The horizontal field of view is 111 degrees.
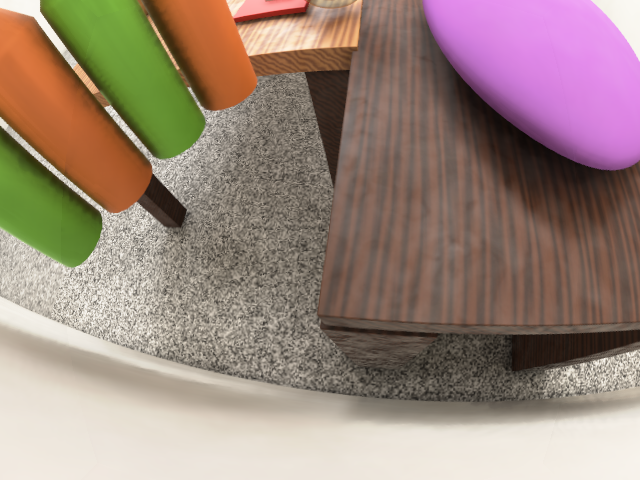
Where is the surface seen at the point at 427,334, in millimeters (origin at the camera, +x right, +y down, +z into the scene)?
(115, 101, 330)

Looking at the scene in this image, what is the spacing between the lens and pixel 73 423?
8.6cm

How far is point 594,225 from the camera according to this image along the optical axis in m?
0.29

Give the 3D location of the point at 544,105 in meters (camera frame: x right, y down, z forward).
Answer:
(0.223, -0.134, 0.256)

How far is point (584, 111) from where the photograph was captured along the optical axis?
235mm

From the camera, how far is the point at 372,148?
384mm

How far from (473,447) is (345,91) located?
0.59m

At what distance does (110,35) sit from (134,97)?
8.7 cm

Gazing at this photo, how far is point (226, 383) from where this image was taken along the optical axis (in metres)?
0.58

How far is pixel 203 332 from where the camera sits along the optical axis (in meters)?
1.10

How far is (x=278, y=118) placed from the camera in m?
1.49

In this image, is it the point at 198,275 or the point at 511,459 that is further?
the point at 198,275

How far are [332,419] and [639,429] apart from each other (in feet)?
0.91

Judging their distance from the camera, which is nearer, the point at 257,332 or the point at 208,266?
the point at 257,332

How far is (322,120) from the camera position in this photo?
2.186 feet

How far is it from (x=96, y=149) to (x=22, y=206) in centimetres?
11.4

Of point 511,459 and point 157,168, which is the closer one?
point 511,459

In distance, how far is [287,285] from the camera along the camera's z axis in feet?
3.68

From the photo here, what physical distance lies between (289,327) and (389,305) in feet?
2.64

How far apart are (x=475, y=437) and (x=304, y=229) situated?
3.385 feet

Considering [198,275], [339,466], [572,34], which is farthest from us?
[198,275]

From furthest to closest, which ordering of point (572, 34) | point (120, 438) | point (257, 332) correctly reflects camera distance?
1. point (257, 332)
2. point (572, 34)
3. point (120, 438)

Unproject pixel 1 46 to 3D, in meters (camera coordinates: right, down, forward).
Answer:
(-0.296, -0.180, 0.163)
